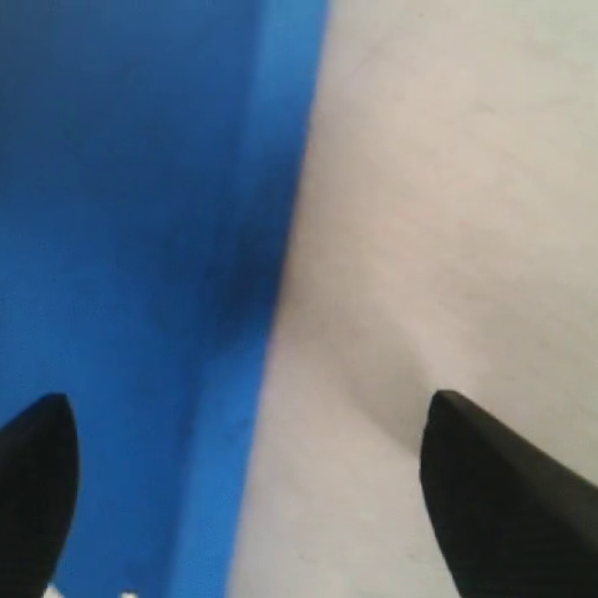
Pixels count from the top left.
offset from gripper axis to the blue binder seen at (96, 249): left by 4.4 cm; up by 1.7 cm
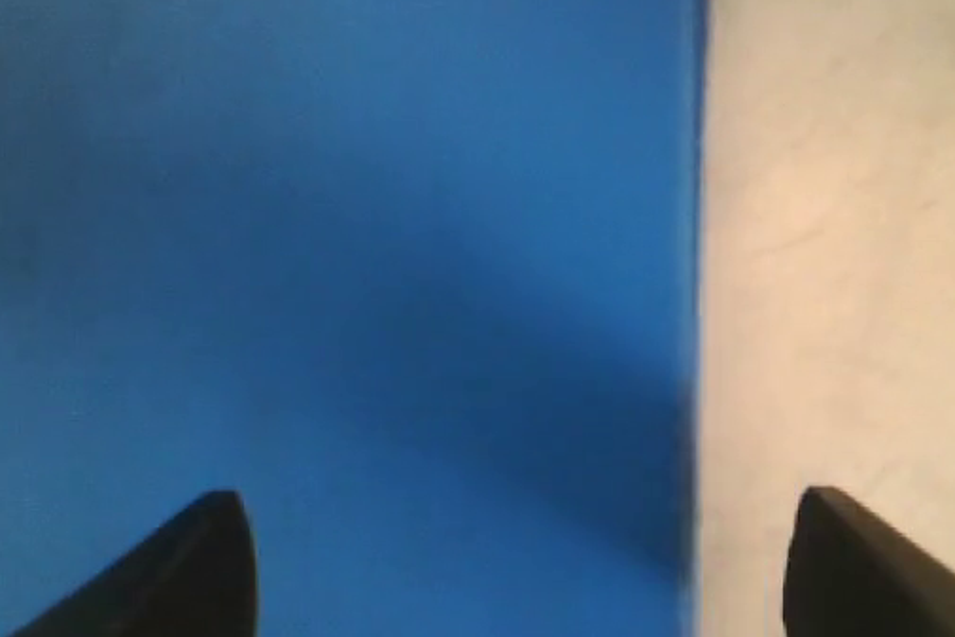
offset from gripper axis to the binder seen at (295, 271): left by 4.1 cm; up by 1.7 cm
